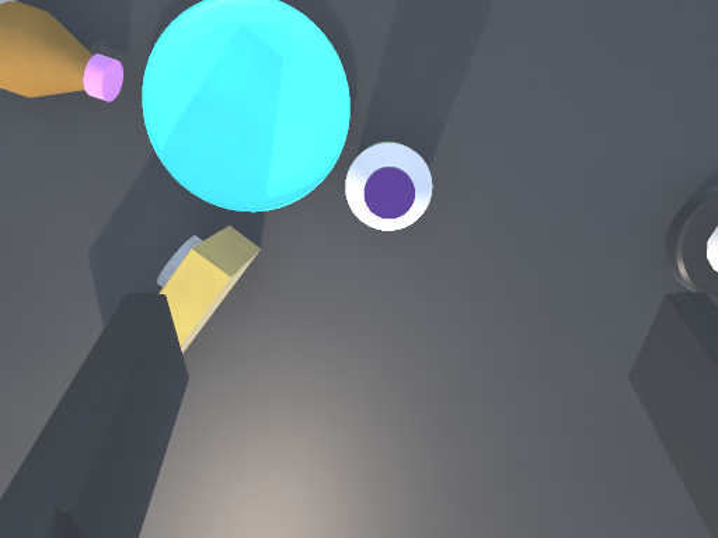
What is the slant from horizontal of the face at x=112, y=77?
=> About 90°.
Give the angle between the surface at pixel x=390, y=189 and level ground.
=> About 0°.
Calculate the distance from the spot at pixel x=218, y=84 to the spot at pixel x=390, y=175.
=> About 186mm.
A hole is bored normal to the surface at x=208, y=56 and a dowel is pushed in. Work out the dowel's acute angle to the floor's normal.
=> About 0°.
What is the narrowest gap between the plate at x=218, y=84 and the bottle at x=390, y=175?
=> About 13mm.
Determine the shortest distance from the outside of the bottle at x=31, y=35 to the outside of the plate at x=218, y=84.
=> About 14mm.
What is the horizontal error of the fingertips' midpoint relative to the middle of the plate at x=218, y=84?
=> About 122mm.
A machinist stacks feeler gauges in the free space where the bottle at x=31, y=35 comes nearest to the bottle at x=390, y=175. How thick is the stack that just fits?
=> About 184mm.
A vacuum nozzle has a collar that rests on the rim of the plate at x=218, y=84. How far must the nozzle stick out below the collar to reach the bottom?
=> About 9mm.
